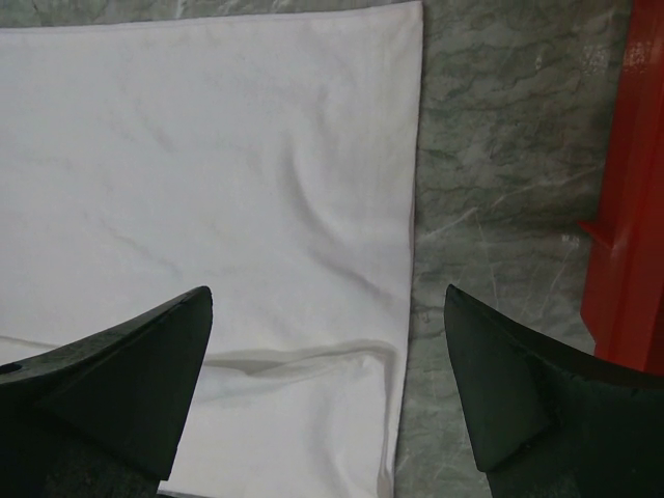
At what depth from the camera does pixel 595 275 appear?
204 millimetres

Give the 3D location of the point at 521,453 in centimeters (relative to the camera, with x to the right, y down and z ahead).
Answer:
(3.8, 4.3, 8.5)

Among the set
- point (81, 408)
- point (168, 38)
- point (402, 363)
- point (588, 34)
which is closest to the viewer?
point (81, 408)

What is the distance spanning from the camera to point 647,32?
0.166 m

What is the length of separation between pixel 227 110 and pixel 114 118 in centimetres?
7.4

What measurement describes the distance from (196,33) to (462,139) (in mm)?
153

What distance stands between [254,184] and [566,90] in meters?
0.170

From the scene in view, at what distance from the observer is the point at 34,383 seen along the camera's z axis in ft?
0.213

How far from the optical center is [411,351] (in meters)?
0.257

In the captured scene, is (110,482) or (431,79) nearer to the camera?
(110,482)

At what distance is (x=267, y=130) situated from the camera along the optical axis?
0.228m

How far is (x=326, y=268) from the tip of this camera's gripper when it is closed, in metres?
0.099

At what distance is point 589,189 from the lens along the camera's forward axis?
207 mm

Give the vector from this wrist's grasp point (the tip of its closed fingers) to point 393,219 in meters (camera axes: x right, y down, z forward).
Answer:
(0.036, -0.034, 0.082)

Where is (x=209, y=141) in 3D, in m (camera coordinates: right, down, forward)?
(-0.076, -0.061, 0.237)

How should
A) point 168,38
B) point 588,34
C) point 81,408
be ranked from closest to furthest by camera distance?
point 81,408 < point 588,34 < point 168,38

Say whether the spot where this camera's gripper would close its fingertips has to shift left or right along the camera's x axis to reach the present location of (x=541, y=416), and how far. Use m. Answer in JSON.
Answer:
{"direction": "right", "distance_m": 0.043}

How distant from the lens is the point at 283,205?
241 mm

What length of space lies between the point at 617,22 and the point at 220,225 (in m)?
0.230

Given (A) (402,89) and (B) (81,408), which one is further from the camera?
(A) (402,89)

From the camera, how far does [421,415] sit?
0.271m

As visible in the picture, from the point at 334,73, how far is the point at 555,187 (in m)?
0.129

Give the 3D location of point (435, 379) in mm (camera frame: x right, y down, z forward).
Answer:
(61, 84, 259)

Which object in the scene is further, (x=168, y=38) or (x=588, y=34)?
(x=168, y=38)

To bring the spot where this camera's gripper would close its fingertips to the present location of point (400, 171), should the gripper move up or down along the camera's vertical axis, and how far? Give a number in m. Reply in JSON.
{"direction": "up", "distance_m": 0.059}

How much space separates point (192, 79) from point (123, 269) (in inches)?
5.38

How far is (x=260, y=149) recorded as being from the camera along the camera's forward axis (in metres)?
0.233
